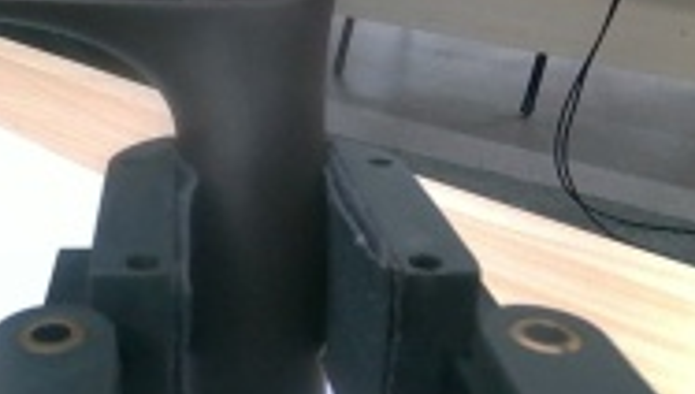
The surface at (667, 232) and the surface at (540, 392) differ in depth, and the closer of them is the surface at (540, 392).
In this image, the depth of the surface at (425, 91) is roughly 5.9 ft.
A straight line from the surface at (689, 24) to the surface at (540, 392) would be 4.4 ft long.
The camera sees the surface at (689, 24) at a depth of 4.2 ft.
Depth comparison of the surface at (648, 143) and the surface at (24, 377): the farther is the surface at (648, 143).
